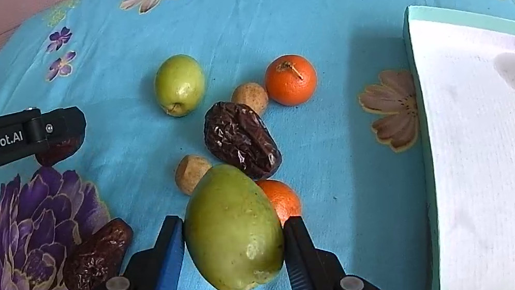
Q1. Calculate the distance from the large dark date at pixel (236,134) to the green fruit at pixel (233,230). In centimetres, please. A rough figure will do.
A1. 8cm

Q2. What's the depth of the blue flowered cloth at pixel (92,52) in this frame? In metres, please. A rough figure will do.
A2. 0.31m

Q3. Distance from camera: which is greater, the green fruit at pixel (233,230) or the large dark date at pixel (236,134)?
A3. the large dark date

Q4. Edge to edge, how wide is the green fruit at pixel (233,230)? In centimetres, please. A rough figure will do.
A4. 4cm

